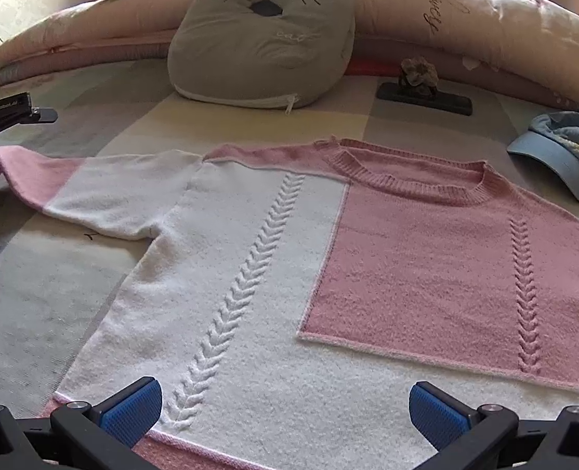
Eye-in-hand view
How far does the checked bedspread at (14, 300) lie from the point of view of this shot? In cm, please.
29.8cm
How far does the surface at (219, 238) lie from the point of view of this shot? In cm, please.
34.8cm
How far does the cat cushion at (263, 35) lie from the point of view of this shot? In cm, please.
56.9cm
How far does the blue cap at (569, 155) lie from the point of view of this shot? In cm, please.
42.9cm
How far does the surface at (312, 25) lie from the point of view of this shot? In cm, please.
56.1cm
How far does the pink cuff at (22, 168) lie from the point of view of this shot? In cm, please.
42.5cm
